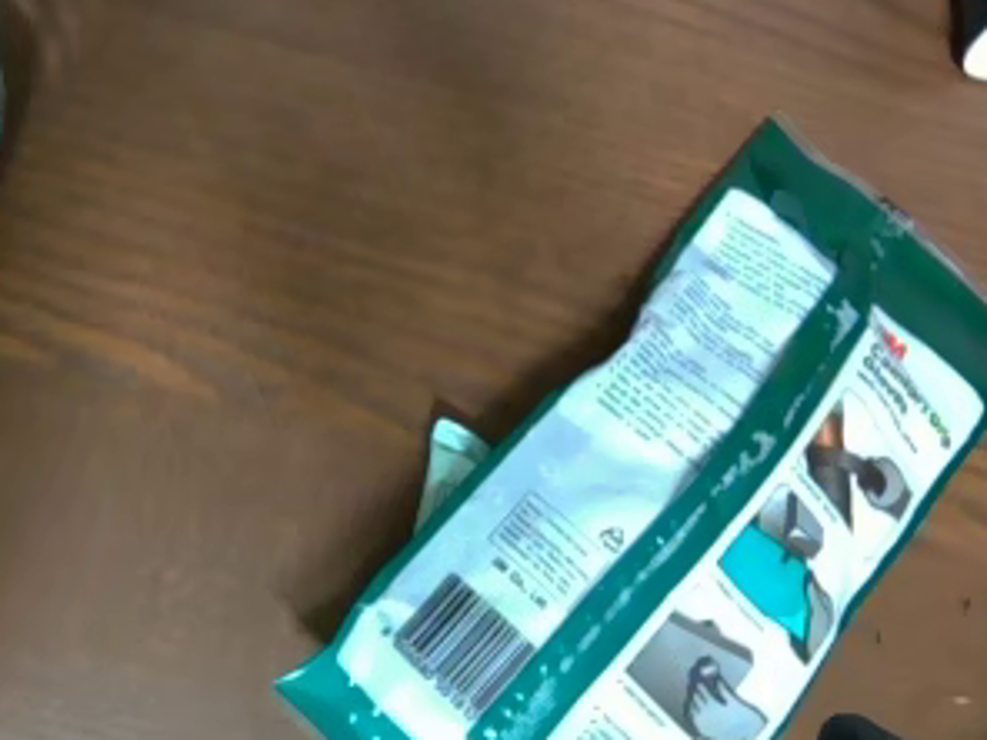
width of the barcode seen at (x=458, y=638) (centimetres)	3.5
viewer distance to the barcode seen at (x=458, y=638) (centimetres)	33.8
